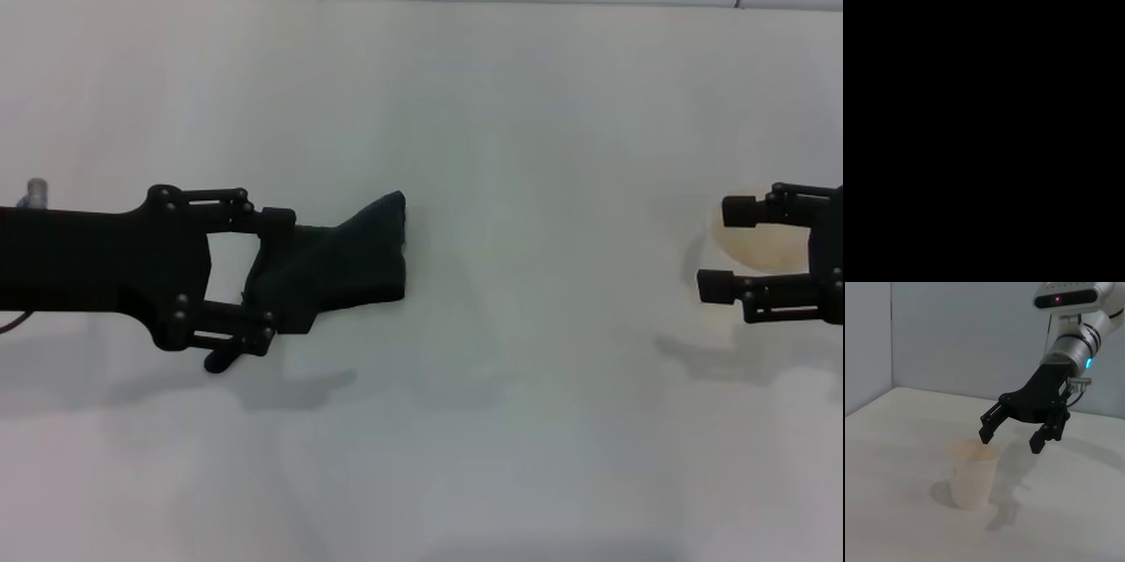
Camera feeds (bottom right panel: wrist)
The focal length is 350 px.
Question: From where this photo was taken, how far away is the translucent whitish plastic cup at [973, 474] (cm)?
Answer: 46.3 centimeters, roughly.

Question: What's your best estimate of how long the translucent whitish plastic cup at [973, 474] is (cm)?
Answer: I'd say 9.8 centimeters.

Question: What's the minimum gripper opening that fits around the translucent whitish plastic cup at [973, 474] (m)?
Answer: Around 0.056 meters across.

